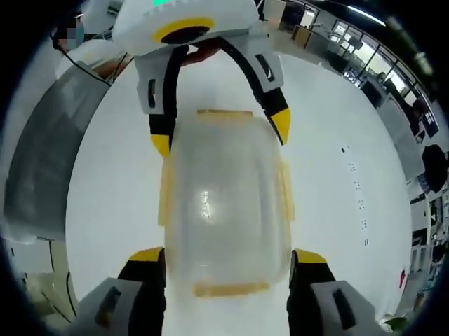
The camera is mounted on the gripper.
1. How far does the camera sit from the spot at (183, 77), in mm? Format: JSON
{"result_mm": 286}
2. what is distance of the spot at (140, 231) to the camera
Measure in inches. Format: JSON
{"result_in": 6.6}
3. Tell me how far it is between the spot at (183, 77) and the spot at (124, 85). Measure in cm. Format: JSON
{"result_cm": 18.3}
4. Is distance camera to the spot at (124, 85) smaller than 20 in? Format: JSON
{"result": true}
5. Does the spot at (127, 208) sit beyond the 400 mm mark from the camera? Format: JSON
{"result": false}
